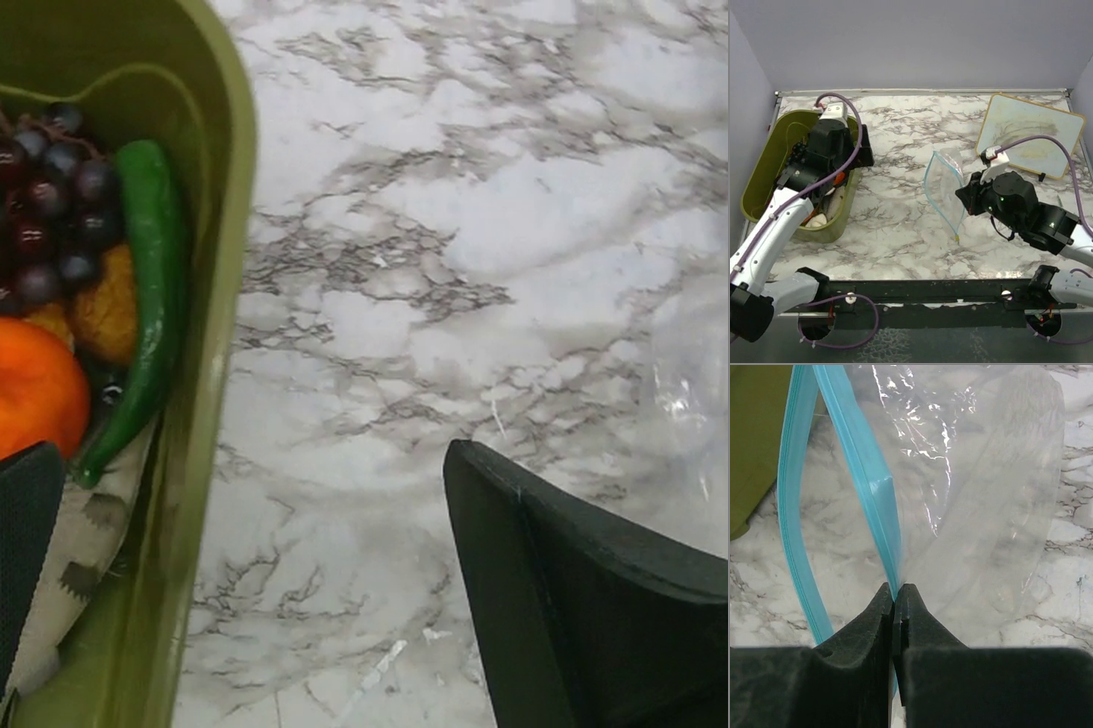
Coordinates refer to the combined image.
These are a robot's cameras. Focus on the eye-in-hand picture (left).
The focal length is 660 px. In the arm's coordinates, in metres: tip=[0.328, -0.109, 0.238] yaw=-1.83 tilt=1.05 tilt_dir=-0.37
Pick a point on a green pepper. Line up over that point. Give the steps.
Green pepper: at (149, 274)
Where the gripper would land: (224, 461)
Offset right in the image ≈ -0.025 m
Offset up in the image ≈ 0.083 m
Image right, in the arm's axes = (cos(yaw), sin(yaw)) = (cos(-1.83), sin(-1.83)) = (-0.256, -0.967)
Image up, in the arm's axes = (-sin(yaw), cos(yaw)) = (0.967, -0.256)
Move = offset right · image right + offset up · image up = -0.025 · (-0.256, -0.967) + 0.083 · (0.967, -0.256) = (0.087, 0.003) m
Goal = tip + move = (0.328, -0.109) + (0.087, 0.003) = (0.415, -0.106) m
Distance to move = √(0.087² + 0.003²) = 0.087 m
Already lined up (within 0.02 m)? 0.087 ≥ 0.02, so no
